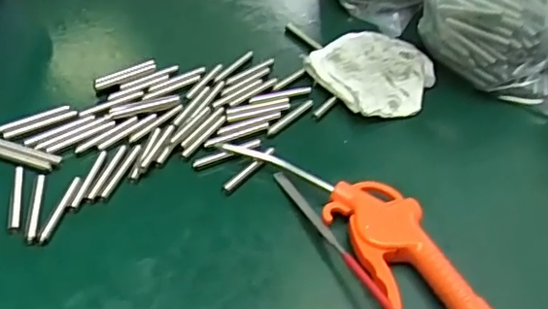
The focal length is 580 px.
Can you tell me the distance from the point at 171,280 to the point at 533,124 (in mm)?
366

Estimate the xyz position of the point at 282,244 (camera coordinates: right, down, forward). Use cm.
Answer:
(0.6, 6.3, 41.0)

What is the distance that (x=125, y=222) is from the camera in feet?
1.35

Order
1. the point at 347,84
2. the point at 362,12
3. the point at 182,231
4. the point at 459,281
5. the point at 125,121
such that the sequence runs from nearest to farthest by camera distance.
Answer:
the point at 459,281
the point at 182,231
the point at 125,121
the point at 347,84
the point at 362,12

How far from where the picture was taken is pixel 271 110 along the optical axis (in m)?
0.51

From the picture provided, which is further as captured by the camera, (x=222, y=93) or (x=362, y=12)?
(x=362, y=12)

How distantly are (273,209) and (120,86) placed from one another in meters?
0.19

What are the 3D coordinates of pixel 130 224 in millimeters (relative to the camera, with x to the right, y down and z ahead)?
(-100, 49, 410)

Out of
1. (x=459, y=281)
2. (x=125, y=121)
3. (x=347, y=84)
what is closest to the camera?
(x=459, y=281)

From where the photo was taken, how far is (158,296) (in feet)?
1.22

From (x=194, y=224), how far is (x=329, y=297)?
0.11 meters

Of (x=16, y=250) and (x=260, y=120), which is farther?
(x=260, y=120)

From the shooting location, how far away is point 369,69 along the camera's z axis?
555 mm

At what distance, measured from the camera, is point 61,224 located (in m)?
0.40

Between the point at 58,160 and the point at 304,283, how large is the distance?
0.21 m

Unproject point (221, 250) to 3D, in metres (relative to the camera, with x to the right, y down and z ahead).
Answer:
(-0.036, 0.066, 0.402)

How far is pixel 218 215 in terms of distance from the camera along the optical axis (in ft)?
1.40

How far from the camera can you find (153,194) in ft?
1.42

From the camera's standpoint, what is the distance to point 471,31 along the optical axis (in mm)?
523

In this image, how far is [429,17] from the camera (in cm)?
56.2

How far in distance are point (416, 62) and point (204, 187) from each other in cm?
24.6

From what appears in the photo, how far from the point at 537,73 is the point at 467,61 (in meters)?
0.07

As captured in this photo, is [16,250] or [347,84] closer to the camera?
[16,250]
